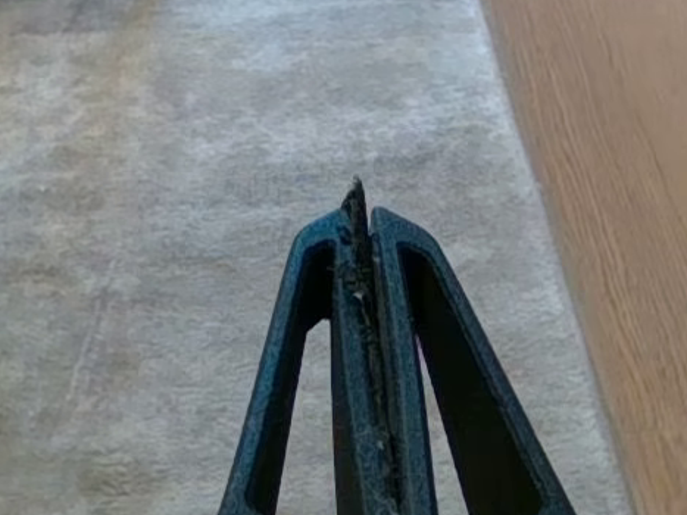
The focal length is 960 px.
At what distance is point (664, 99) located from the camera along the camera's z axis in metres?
1.119

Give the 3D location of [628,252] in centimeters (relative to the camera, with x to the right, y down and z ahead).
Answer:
(28.2, -0.4, 97.7)

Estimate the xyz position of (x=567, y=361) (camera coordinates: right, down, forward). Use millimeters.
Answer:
(202, 96, 888)

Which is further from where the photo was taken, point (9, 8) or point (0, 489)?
point (9, 8)

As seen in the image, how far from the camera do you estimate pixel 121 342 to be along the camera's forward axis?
2.937 feet

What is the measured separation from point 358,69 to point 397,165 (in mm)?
163

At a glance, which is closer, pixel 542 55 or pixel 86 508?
pixel 86 508

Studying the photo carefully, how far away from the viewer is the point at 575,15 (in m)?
1.216

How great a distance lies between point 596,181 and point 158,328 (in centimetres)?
48.8

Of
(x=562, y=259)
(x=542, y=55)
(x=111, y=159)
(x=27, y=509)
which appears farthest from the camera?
(x=542, y=55)

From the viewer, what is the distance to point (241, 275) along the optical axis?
94.8cm

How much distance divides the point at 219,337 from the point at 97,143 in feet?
1.011

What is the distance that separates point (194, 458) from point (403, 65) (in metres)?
0.557

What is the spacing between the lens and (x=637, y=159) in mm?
1058

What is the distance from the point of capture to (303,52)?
1.166 meters

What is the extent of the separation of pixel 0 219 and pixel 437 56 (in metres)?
0.540

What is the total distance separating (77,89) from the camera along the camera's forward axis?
1123 millimetres

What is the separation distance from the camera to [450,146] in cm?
106.3

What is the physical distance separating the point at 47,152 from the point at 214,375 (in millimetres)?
360

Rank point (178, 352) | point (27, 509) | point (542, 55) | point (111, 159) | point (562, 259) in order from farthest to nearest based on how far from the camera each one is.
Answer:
point (542, 55), point (111, 159), point (562, 259), point (178, 352), point (27, 509)

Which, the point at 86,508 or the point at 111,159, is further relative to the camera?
the point at 111,159

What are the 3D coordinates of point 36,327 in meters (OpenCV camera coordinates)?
(-0.300, 0.069, 0.906)

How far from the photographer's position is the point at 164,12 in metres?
1.213
